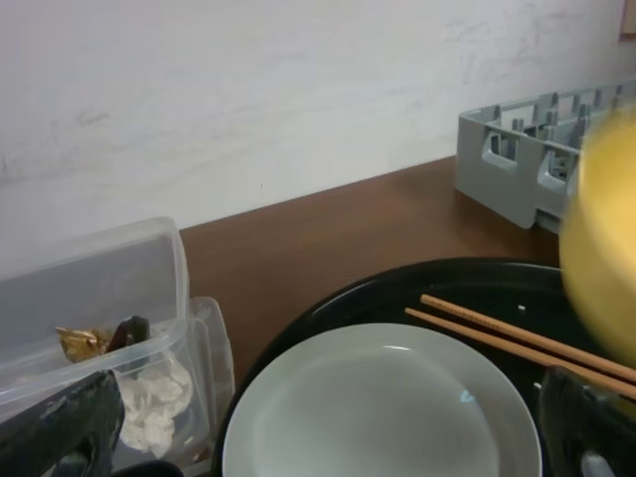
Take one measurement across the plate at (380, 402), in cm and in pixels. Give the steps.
True span ≈ 18.4 cm
Edges: (240, 400), (522, 400)
Apparent span = 522 - 240 = 282 px
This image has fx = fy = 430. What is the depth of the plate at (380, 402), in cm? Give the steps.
Depth = focal length * true span / apparent span = 430 * 18.4 / 282 = 28.1 cm
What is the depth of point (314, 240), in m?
0.532
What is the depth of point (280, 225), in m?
0.578
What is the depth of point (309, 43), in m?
0.572
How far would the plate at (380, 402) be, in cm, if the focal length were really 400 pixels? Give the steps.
Depth = focal length * true span / apparent span = 400 * 18.4 / 282 = 26.1 cm
